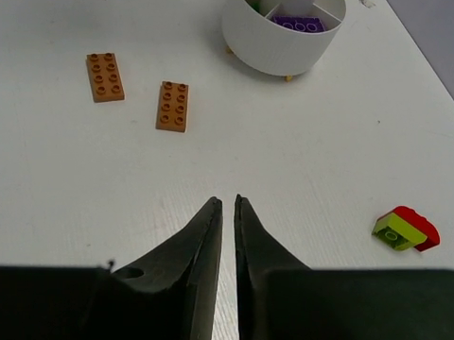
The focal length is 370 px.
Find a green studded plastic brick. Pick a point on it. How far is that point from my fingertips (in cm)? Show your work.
Where the fingertips would meet: at (228, 206), depth ~ 14.9 cm
Green studded plastic brick: at (392, 229), depth ~ 41.1 cm
Forward = object depth - fingertip depth = 41.1 - 14.9 = 26.2 cm
Right of the fingertips ~ 17.1 cm
Down from the fingertips ~ 5.6 cm
Distance = sqrt(forward**2 + right**2 + down**2) = sqrt(26.2**2 + 17.1**2 + 5.6**2) = 31.8 cm
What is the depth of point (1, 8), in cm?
43.9
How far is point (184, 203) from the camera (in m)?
0.386
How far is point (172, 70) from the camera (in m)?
0.464
